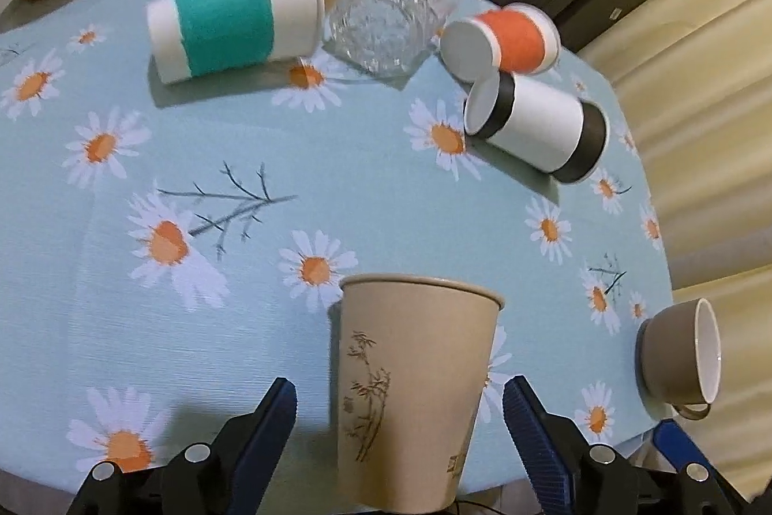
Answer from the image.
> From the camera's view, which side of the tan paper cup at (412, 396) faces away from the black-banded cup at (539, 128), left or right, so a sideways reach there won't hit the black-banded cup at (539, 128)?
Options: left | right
left
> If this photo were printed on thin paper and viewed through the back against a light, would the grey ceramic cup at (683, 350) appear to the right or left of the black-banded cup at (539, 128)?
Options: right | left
left
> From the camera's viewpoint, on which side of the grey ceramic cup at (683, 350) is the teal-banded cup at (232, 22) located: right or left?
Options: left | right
left
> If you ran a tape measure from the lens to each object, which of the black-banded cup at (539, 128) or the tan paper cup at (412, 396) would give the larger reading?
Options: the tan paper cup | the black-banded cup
the black-banded cup
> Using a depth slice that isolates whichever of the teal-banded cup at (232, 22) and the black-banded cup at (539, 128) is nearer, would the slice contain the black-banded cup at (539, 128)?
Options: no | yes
no
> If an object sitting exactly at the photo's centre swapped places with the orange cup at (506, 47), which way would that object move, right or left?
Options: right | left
right
